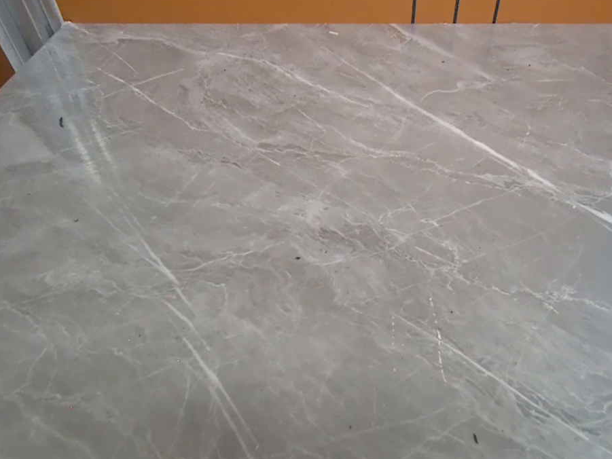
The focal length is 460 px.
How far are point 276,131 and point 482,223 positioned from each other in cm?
14.8

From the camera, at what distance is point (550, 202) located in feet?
0.812

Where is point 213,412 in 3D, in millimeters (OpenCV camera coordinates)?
(-36, 69, 186)

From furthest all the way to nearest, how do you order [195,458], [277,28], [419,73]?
1. [277,28]
2. [419,73]
3. [195,458]

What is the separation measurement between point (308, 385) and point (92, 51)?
350mm

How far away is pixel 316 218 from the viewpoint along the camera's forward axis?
254 millimetres

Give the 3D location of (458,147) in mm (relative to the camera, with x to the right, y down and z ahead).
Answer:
(99, -49, 288)

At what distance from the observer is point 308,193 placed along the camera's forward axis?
269 millimetres

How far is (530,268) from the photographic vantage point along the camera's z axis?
0.218 m

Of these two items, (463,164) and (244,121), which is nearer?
(463,164)

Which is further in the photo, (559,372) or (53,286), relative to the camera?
(53,286)

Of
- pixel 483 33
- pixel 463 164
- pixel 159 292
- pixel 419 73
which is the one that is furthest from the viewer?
pixel 483 33

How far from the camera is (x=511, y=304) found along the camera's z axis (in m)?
0.205

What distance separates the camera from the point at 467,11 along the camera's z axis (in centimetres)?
40.2

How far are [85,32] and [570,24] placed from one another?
17.12 inches

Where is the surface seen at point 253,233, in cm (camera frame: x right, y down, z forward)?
(-2.7, 0.3, 25.1)

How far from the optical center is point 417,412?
176 mm

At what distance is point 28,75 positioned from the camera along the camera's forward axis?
39.0 centimetres

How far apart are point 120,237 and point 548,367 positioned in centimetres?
22.1

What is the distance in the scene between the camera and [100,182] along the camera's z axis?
292 millimetres

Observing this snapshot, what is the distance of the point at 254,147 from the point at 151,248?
93 mm

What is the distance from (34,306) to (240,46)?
0.258m

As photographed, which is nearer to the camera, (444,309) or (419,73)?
(444,309)
